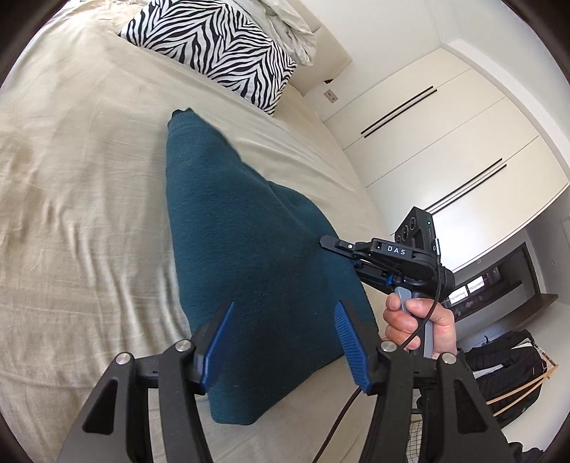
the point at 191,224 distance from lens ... 6.4 in
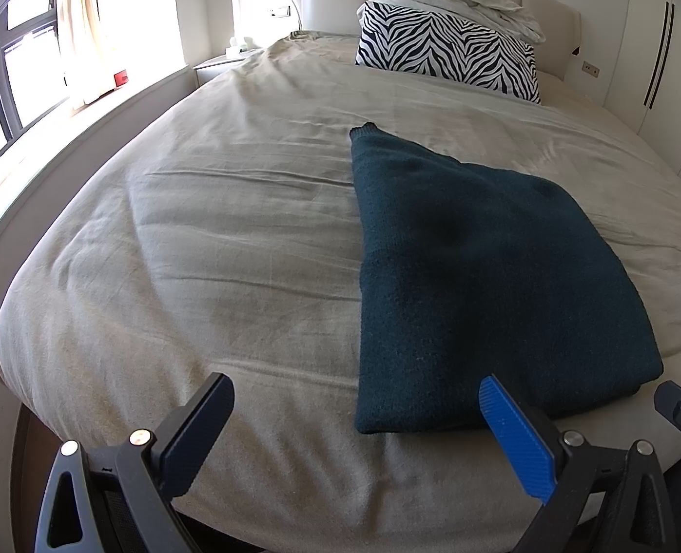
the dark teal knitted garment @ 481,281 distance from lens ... 6.6 in
